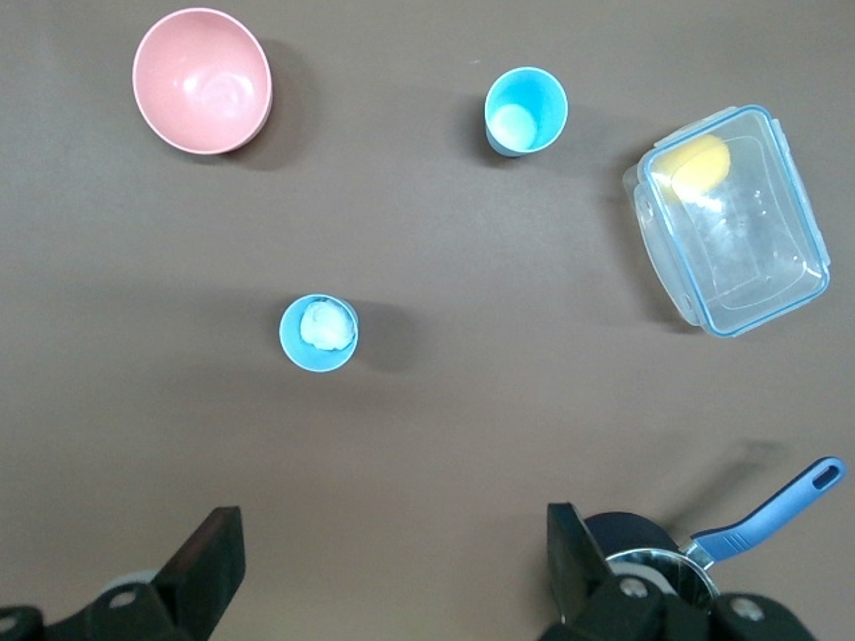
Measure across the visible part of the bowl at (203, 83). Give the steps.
Actual size ≈ 13.4 cm
Opposite edges: (132, 81), (271, 81)
Size in the image = 271 − 132 = 139 px
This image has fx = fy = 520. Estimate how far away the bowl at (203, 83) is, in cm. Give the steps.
Distance from the camera = focal length × actual size / size in the image = 520 × 13.4 / 139 = 50.1 cm
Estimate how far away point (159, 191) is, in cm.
56.3
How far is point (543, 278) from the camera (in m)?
0.578
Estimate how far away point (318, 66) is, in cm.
54.6
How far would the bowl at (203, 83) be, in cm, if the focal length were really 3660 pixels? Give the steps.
Distance from the camera = focal length × actual size / size in the image = 3660 × 13.4 / 139 = 352.8 cm
